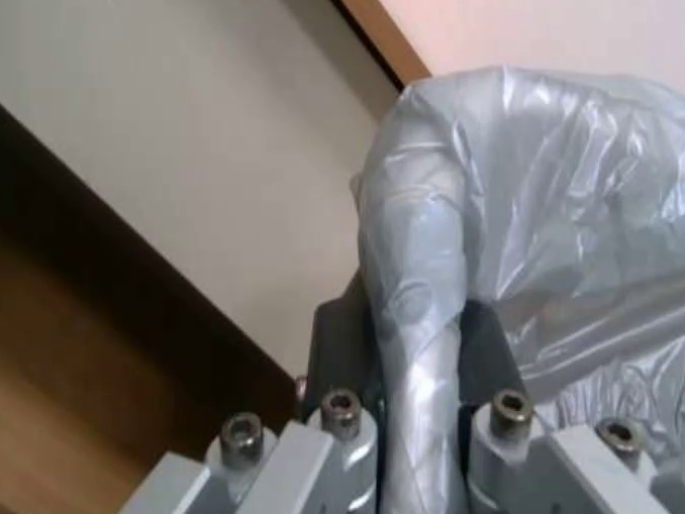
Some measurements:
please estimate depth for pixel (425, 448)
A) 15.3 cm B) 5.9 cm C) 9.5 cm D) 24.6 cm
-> C
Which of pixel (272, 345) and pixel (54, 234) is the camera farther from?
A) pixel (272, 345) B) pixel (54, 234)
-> B
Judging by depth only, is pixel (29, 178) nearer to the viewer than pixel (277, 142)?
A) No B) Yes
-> A
